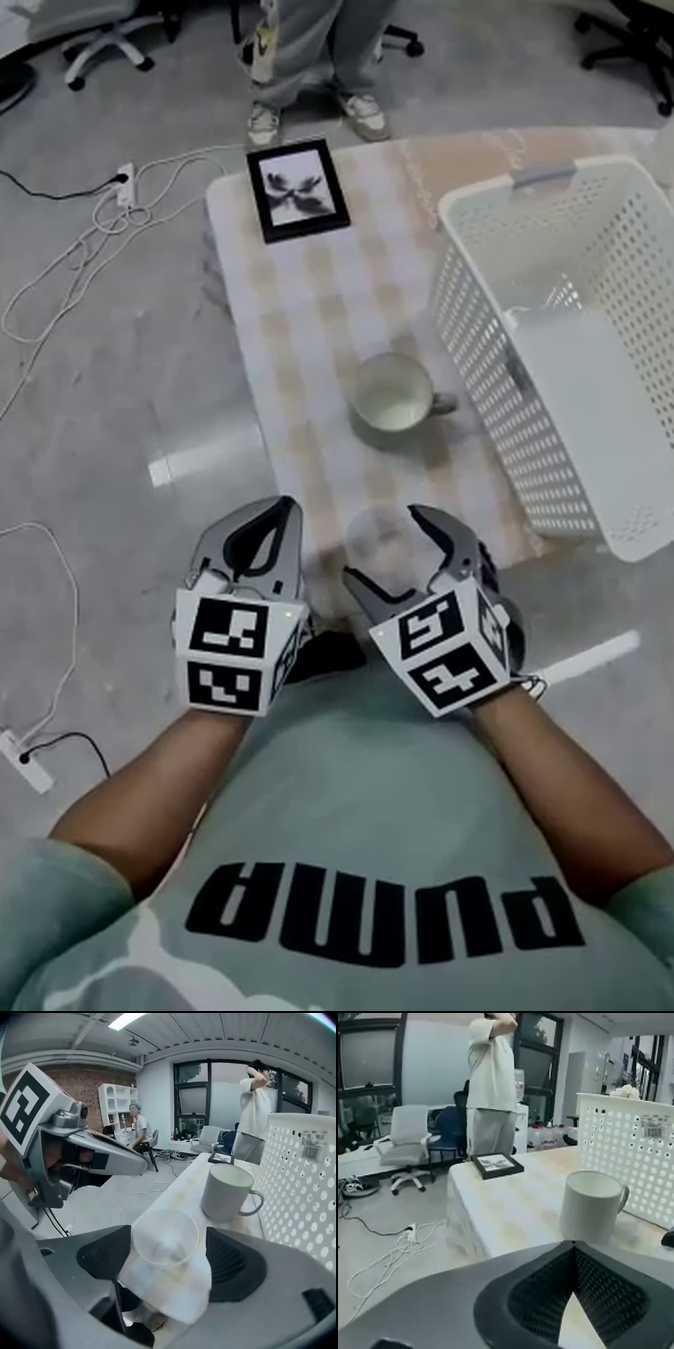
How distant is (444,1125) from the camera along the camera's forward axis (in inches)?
84.13

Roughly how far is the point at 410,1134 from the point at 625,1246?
232.8 cm

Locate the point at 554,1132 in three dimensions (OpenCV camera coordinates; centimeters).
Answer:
(82.0, -85.5, 288.3)

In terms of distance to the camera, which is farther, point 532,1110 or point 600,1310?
point 532,1110

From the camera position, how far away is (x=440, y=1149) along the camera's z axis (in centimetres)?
194.9

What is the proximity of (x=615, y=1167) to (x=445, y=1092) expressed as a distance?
2.73 metres

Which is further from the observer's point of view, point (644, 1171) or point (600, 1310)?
point (644, 1171)

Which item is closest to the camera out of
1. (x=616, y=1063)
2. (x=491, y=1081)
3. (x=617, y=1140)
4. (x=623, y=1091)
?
(x=617, y=1140)

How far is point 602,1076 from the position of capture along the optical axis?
96.58 inches

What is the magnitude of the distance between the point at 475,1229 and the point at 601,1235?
0.20 m

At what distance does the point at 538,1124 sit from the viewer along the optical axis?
3.14 m

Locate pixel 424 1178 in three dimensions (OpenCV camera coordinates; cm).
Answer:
(-101.5, -2.0, 223.1)

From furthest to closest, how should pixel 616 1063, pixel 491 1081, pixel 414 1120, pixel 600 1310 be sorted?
pixel 616 1063 > pixel 414 1120 > pixel 491 1081 > pixel 600 1310

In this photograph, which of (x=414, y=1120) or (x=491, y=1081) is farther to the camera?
(x=414, y=1120)

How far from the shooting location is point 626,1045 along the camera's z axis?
275.9cm

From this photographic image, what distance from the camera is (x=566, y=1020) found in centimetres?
227.6

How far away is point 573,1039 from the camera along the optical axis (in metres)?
2.33

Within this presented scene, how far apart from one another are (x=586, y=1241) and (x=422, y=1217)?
1.62 m

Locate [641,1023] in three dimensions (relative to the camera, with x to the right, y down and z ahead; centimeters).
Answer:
(232.9, -308.4, 180.0)

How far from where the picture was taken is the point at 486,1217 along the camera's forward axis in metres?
0.32

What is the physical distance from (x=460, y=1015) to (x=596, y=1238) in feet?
10.17

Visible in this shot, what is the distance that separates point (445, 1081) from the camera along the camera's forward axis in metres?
2.36

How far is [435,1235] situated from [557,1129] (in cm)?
247.6
